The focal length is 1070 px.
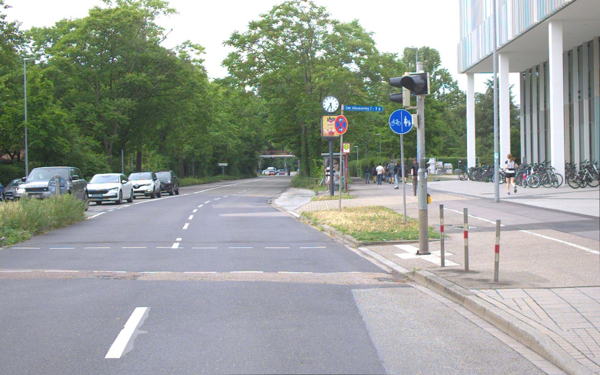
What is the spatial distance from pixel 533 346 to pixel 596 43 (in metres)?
54.8

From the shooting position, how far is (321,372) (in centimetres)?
817

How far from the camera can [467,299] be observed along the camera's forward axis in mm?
12087

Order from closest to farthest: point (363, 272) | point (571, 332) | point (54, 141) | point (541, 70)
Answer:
point (571, 332) → point (363, 272) → point (54, 141) → point (541, 70)

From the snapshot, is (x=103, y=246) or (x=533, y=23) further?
(x=533, y=23)

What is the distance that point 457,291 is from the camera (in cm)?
1273

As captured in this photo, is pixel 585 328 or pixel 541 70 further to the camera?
pixel 541 70

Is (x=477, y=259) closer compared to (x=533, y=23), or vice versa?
(x=477, y=259)

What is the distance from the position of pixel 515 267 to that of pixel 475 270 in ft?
3.77

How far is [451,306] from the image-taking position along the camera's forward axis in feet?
40.0

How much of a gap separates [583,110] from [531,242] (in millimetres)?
45711

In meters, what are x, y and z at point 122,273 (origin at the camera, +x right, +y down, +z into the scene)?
(-2.62, 1.34, 16.04)

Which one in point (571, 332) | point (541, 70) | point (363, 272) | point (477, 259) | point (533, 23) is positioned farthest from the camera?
point (541, 70)

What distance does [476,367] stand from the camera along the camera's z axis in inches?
329

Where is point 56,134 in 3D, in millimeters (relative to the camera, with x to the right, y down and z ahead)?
(-14905, -3035, 66100)

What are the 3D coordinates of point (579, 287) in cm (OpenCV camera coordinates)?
(331, 122, 1259)

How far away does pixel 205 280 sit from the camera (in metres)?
15.1

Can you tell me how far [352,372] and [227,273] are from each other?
8032mm

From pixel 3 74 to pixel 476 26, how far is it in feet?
108

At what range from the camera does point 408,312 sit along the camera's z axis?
11644 mm

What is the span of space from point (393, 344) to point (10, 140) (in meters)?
73.7

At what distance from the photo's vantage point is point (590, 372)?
7.94 m

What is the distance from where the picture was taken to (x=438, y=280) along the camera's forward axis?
1388 cm
